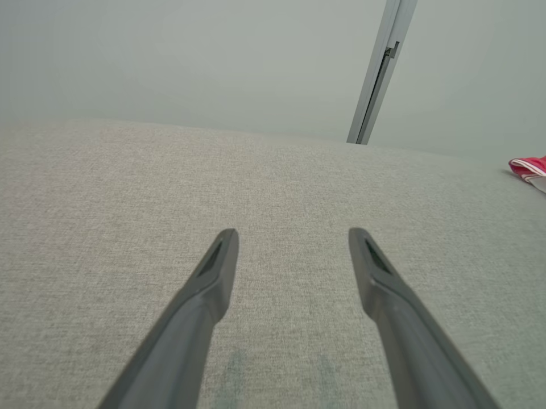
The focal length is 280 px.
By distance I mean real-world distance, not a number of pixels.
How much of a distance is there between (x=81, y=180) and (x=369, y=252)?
26.9cm

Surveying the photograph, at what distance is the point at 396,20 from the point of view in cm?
60.0

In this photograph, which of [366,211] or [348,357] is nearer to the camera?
[348,357]

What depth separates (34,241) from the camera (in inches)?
7.81

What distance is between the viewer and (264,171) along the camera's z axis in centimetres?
30.8

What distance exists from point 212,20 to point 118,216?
1.707 feet

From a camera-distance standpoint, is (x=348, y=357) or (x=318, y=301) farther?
(x=318, y=301)

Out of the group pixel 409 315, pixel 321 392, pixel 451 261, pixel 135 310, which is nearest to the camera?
pixel 409 315

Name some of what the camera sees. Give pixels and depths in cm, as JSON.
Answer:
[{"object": "counter", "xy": [106, 199], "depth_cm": 24.2}, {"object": "grey post", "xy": [376, 86], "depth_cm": 68.5}]

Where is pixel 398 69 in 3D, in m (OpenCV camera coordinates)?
(0.306, -0.332, 0.659)

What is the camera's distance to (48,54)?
23.60 inches

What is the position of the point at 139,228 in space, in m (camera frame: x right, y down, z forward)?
(-0.100, 0.018, 0.217)

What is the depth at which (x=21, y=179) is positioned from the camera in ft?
0.852

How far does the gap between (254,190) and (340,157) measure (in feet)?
0.511

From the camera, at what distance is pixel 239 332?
158 mm

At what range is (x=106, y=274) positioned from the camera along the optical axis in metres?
0.181

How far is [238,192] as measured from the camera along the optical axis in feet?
0.876

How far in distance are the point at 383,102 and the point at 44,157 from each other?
2.270 feet
